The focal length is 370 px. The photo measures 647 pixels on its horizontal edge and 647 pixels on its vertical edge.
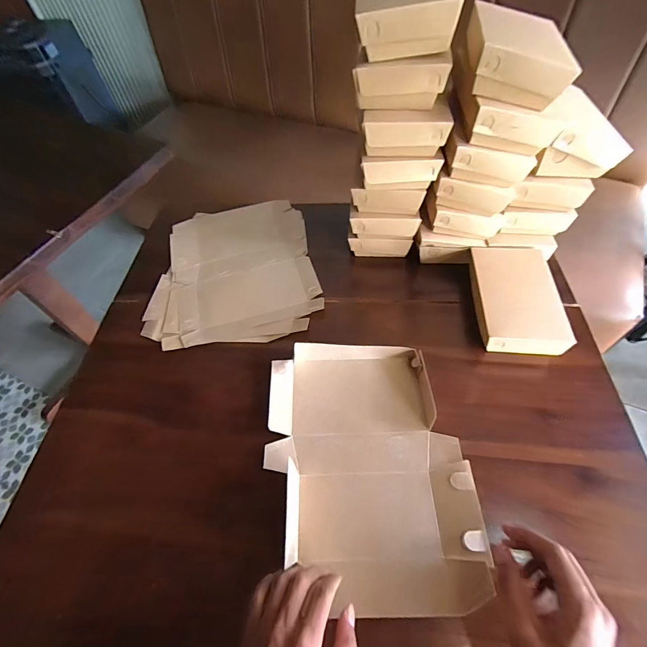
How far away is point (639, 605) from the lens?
14.52 inches

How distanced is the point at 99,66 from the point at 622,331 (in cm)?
246.3

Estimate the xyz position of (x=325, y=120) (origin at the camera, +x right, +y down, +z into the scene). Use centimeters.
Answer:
(0.7, -83.8, 150.6)

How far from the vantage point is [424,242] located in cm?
61.6

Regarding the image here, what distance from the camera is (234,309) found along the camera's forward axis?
2.052ft

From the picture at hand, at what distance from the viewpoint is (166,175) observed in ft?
4.915

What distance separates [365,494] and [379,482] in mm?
22

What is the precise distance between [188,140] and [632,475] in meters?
2.028

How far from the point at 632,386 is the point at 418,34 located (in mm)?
1490

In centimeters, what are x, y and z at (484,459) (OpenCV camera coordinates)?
(20.8, 17.6, 47.2)

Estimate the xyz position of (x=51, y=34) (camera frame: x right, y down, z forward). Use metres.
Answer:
(-1.406, -1.493, 1.890)

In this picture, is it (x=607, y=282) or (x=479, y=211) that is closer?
(x=479, y=211)

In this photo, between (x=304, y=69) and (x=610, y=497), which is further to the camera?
(x=304, y=69)

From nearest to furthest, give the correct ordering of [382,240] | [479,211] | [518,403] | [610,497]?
1. [610,497]
2. [518,403]
3. [479,211]
4. [382,240]

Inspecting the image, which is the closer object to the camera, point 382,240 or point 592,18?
point 382,240

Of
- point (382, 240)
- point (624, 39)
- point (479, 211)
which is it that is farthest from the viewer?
point (624, 39)

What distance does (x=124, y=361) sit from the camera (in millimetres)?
552

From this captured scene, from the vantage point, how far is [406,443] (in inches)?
18.62

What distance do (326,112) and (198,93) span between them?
25.23 inches

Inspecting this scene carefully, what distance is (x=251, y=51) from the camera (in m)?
1.453

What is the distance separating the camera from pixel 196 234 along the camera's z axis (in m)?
0.737

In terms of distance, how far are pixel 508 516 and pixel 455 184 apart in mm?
441

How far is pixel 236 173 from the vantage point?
5.966 feet
